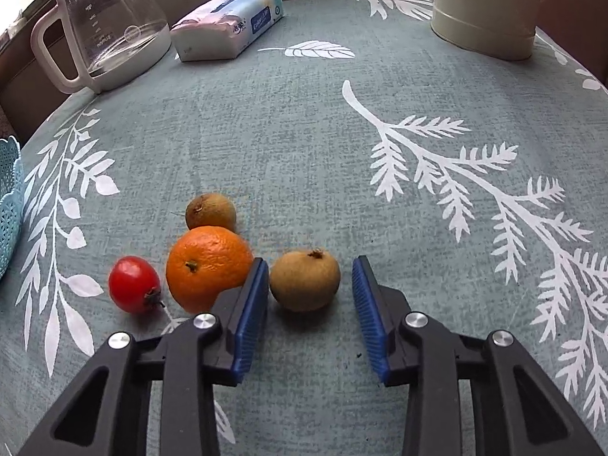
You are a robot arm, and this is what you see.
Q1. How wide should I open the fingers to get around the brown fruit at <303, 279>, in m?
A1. 0.028

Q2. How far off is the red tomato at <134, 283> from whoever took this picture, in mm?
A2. 116

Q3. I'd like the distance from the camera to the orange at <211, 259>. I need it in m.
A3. 0.106

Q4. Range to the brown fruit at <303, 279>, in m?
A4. 0.107

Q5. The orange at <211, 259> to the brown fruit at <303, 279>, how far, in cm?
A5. 3.6

